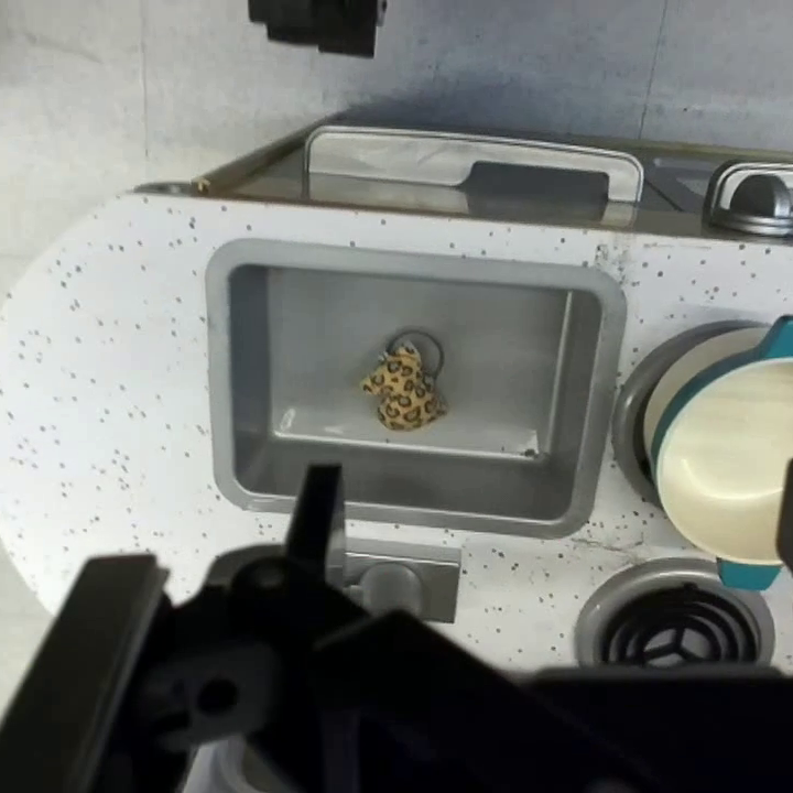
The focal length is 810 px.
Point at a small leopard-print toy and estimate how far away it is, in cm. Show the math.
Location: (399, 381)
Edge pixels: (383, 357), (420, 427)
Size in the image = √((420 − 383)² + (427 − 357)²) = 79 px
Actual size ≈ 6.0 cm
Distance = focal length × actual size / size in the image = 810 × 6.0 / 79 = 61.5 cm
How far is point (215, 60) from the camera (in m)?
1.016
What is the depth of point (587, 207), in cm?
59.8
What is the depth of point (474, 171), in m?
0.626
